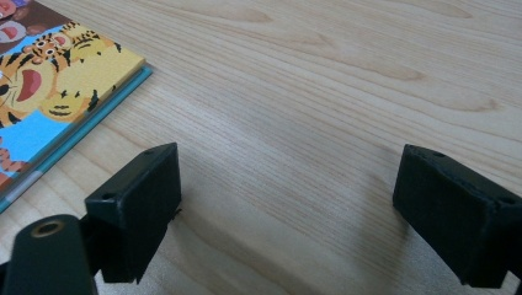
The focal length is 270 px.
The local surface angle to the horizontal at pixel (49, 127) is 2 degrees.
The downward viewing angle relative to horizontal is 63 degrees.
